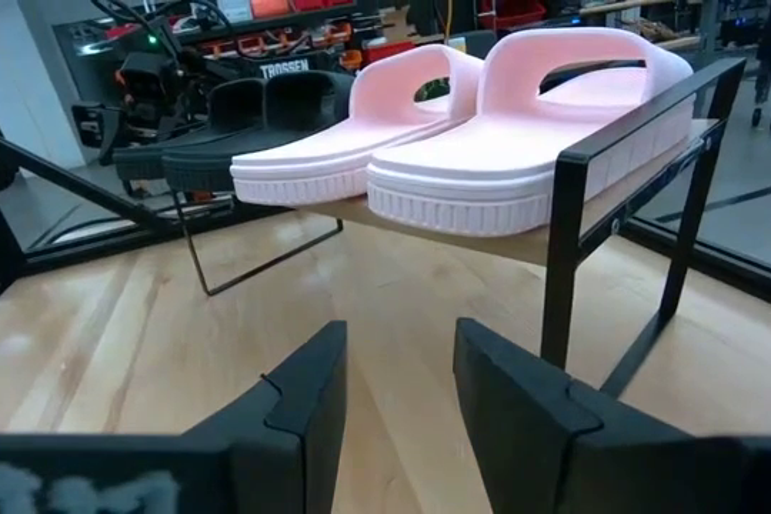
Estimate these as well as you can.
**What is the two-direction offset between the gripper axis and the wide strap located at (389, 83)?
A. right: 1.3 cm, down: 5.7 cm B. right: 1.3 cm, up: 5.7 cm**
B. right: 1.3 cm, up: 5.7 cm

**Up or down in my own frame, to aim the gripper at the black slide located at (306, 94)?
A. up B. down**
A. up

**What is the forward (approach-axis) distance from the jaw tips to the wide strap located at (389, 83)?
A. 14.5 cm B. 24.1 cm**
B. 24.1 cm

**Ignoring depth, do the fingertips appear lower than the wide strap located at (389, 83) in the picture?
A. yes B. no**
A. yes

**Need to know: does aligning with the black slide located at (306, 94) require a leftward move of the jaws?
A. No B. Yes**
B. Yes

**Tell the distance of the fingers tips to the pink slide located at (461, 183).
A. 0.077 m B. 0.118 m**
A. 0.077 m

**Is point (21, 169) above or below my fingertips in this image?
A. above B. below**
A. above

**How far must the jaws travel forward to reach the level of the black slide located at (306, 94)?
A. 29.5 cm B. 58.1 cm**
A. 29.5 cm

